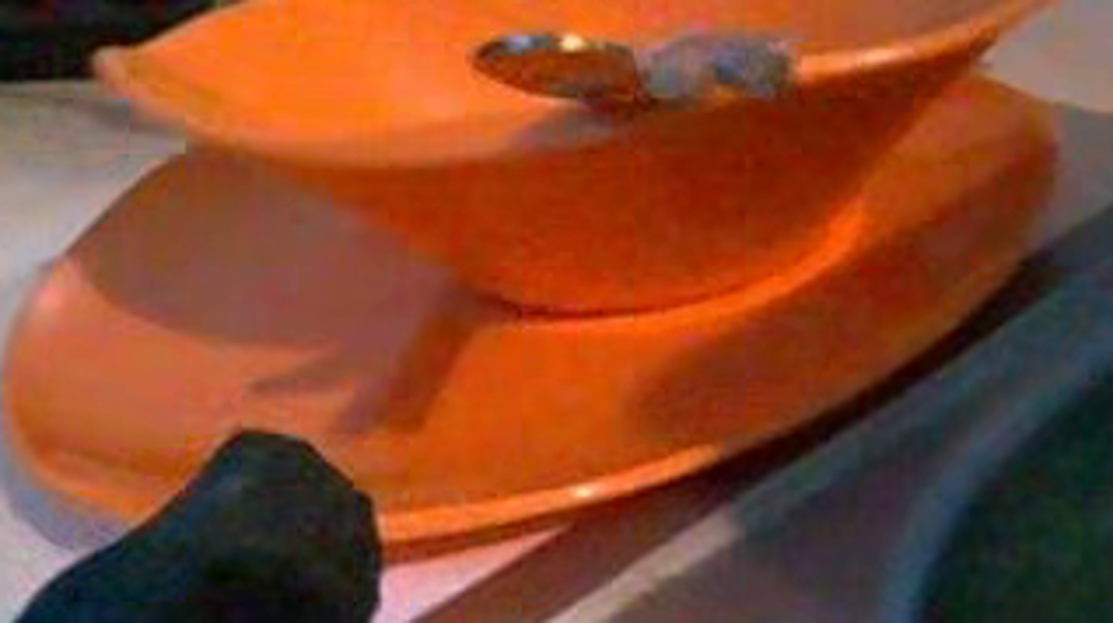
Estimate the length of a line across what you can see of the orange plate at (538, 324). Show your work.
Physical size ~ 20.2 cm
Edges: (6, 377), (1006, 278)
Apparent size = sqrt((1006 - 6)**2 + (377 - 278)**2) = 1005 px
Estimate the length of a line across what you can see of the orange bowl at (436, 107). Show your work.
Physical size ~ 14.4 cm
Edges: (154, 118), (941, 89)
Apparent size = sqrt((941 - 154)**2 + (118 - 89)**2) = 788 px
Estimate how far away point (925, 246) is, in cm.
29.2
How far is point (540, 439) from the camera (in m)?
0.253
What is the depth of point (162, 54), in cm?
29.8
